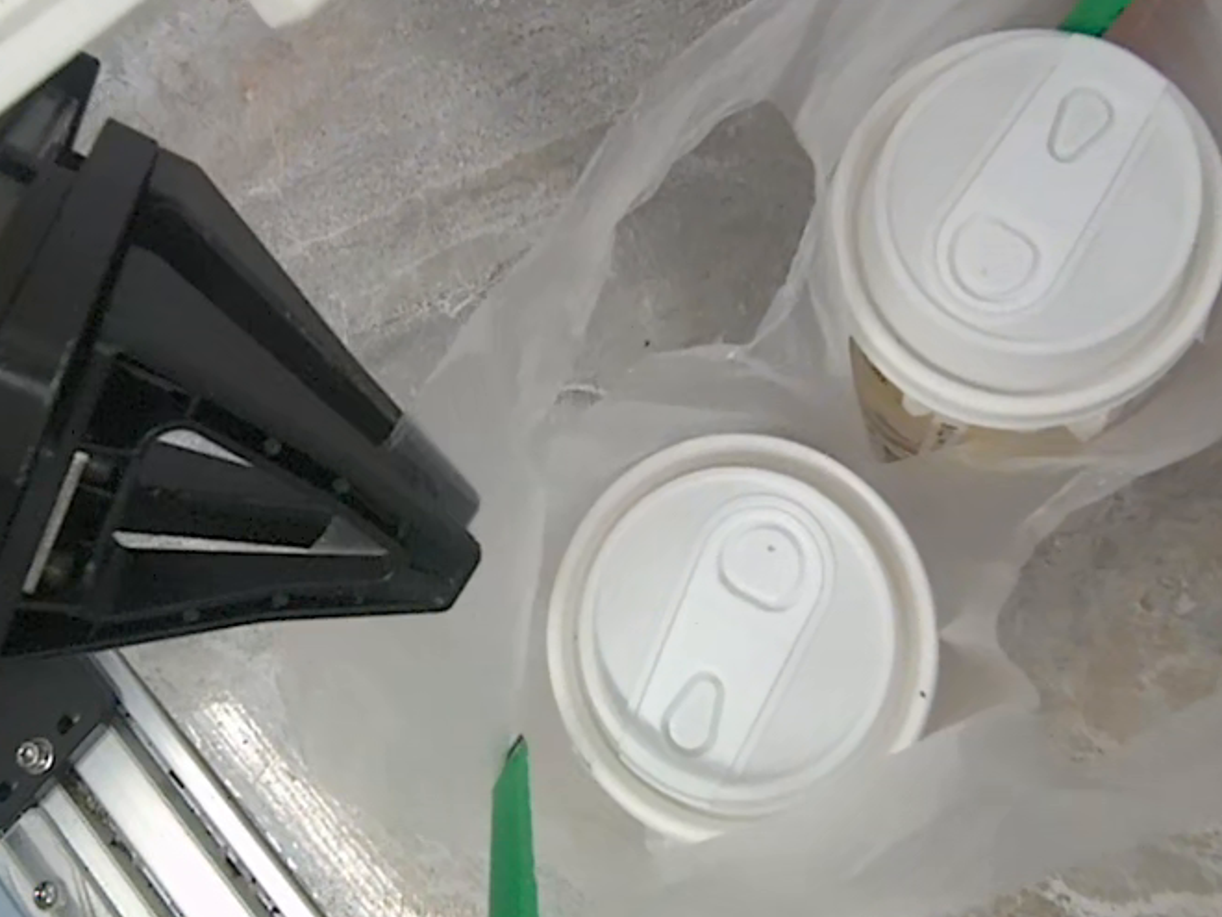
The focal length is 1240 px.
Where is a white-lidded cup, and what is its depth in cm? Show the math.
Pixel: (745, 610)
Opposite edges: (562, 710), (908, 537)
Size in pixels = sqrt((908 - 562)^2 + (710 - 537)^2) = 387 px
Actual size ≈ 8.8 cm
Depth = focal length * actual size / size in pixels = 1240 * 8.8 / 387 = 28.2 cm
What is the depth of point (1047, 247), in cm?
28.3
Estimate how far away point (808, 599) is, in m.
0.277
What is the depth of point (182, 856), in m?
0.482
